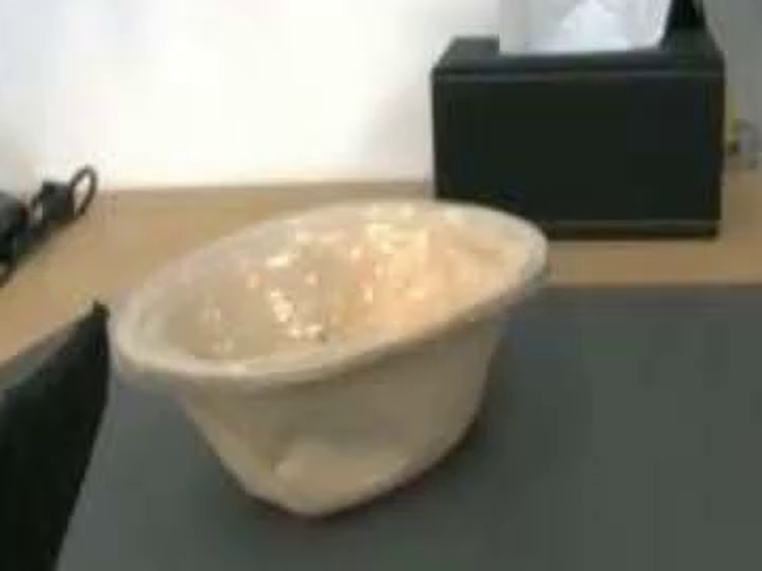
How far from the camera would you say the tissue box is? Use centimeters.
71.4
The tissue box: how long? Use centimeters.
19.7
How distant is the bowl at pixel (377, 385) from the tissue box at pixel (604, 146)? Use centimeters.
34.8
